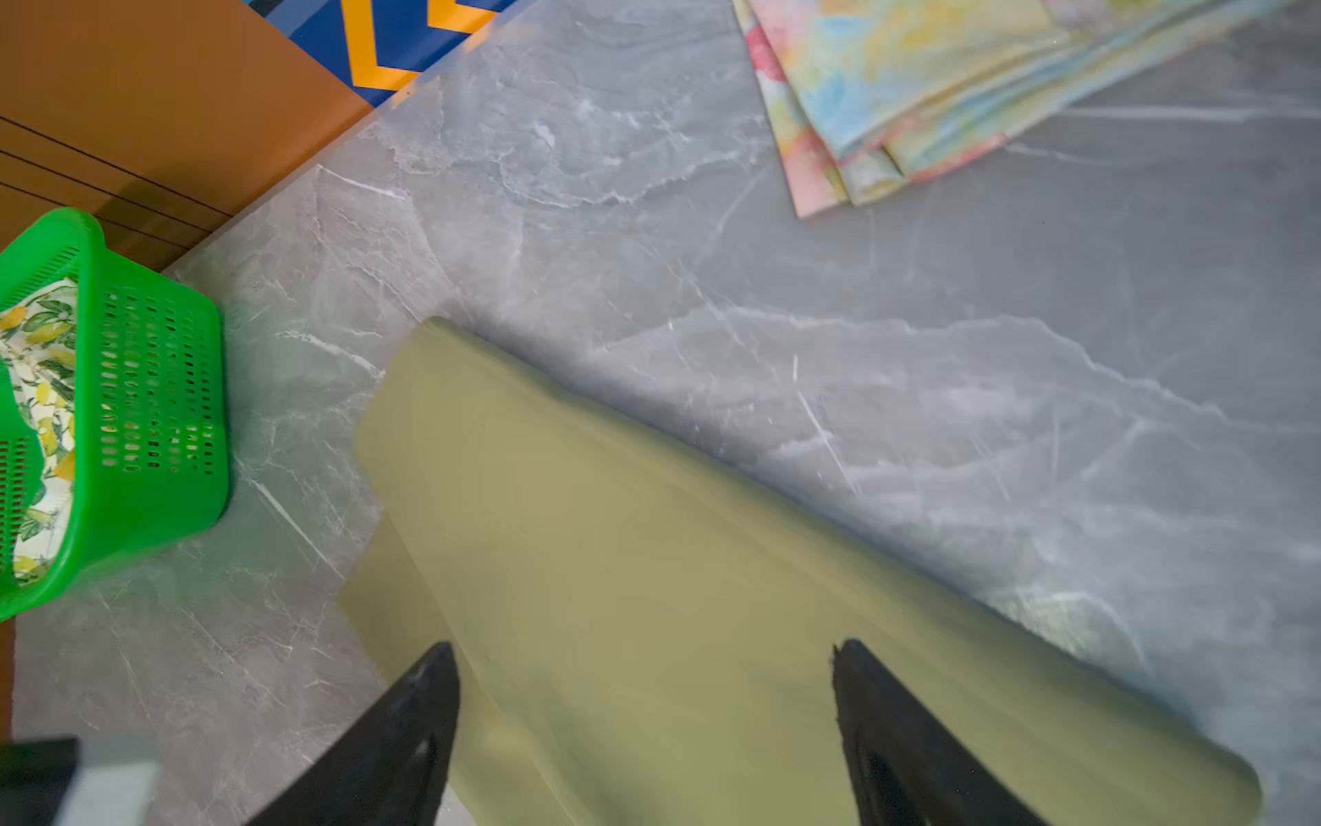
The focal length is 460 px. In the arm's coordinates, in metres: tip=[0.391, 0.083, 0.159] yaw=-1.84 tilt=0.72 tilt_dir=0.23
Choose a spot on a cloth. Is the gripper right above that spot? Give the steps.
Cloth: pixel (644, 604)
Where the gripper would land: (749, 557)
Offset right in the image ≈ -0.053 m
Offset up in the image ≈ -0.024 m
Image right, in the arm's axes = (cos(yaw), sin(yaw)) = (cos(-1.84), sin(-1.84)) = (-0.266, -0.964)
Image up, in the arm's axes = (-sin(yaw), cos(yaw)) = (0.964, -0.266)
Move = offset right · image right + offset up · image up = -0.053 · (-0.266, -0.964) + (-0.024) · (0.964, -0.266) = (-0.009, 0.057) m
New position = tip + move = (0.391, 0.083) + (-0.009, 0.057) = (0.382, 0.140) m
Distance to move = √((-0.009)² + 0.057²) = 0.058 m
Lined up (within 0.02 m)? 0.058 ≥ 0.02, so no
